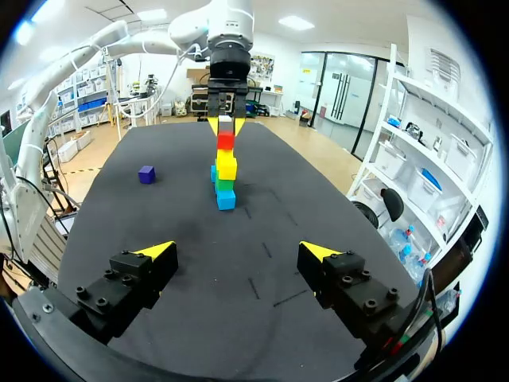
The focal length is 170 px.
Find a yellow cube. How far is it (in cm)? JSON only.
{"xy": [227, 165], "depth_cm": 29.0}
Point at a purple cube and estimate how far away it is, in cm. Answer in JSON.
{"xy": [147, 173], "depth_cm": 33.7}
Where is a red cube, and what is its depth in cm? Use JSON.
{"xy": [225, 137], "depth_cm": 30.0}
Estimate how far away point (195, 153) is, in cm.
50.0
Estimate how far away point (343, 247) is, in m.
0.27
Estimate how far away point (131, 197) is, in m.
0.31
